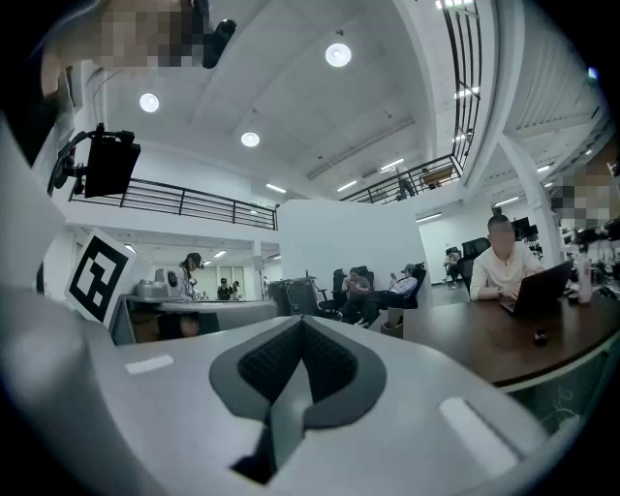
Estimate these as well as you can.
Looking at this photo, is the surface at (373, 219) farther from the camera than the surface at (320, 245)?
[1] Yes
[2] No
2
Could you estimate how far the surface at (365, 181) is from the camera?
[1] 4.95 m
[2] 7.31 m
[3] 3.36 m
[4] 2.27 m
2
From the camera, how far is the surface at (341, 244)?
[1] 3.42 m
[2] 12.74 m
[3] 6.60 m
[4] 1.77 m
1
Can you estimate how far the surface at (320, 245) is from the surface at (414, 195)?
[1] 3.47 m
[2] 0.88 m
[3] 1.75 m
1
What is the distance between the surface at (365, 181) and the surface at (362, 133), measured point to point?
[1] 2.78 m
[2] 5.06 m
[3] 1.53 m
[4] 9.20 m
1
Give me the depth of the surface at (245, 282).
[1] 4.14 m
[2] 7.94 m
2
